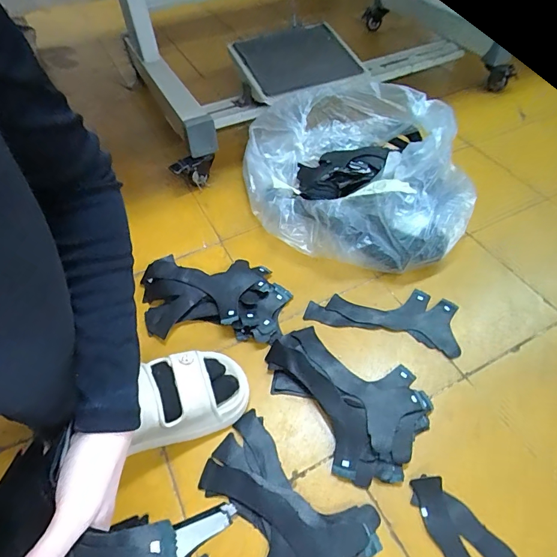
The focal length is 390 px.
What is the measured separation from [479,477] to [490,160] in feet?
2.060

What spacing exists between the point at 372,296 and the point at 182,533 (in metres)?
0.427

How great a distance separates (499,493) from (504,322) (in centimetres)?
23.8

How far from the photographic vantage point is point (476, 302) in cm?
60.6

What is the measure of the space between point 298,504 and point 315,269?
338 millimetres

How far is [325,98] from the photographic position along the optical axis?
71.5cm

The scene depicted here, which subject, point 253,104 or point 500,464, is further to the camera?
point 253,104

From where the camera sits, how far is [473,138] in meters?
0.799

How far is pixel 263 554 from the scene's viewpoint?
0.424 meters

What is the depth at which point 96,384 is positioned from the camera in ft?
0.978

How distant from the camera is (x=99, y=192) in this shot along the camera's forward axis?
334 millimetres

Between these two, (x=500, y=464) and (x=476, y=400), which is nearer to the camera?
(x=500, y=464)

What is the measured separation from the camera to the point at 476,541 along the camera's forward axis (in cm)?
42.1

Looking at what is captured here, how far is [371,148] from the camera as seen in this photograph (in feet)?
2.292

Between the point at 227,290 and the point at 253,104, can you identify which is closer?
the point at 227,290

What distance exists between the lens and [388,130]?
2.409 feet

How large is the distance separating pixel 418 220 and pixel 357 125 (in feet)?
0.790

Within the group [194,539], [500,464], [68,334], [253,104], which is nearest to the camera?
[194,539]

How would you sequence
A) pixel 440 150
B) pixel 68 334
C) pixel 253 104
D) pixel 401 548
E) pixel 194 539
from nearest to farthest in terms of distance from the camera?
1. pixel 194 539
2. pixel 68 334
3. pixel 401 548
4. pixel 440 150
5. pixel 253 104

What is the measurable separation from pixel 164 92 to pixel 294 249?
1.335 ft

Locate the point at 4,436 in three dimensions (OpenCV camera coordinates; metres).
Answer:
(-0.349, 0.201, 0.500)

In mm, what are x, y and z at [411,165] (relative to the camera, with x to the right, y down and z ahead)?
(197, -168, 582)

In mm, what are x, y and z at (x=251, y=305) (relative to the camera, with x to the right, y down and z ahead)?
(-41, 40, 590)
